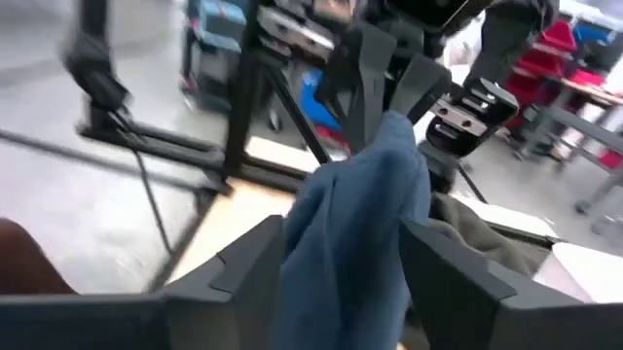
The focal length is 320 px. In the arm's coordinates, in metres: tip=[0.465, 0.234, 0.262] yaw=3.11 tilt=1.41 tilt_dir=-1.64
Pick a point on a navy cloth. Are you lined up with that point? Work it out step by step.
Navy cloth: pixel (360, 214)
Going straight down, the gripper lands at: (341, 239)
Offset right in the picture: about 0.006 m
Offset up in the picture: about 0.005 m
Picture right, in the arm's axes = (cos(yaw), sin(yaw)) = (cos(3.11), sin(3.11)) = (-1.000, 0.032)
Picture up, in the arm's axes = (-sin(yaw), cos(yaw)) = (-0.032, -1.000)
Move = offset right * picture right + offset up * picture up = 0.006 * (-1.000, 0.032) + 0.005 * (-0.032, -1.000) = (-0.006, -0.005) m
New position = tip + move = (0.465, 0.234) + (-0.006, -0.005) = (0.459, 0.229) m
Length of the move = sqrt((-0.006)^2 + (-0.005)^2) = 0.008 m
Lined up (within 0.02 m)? 0.008 < 0.02, so yes
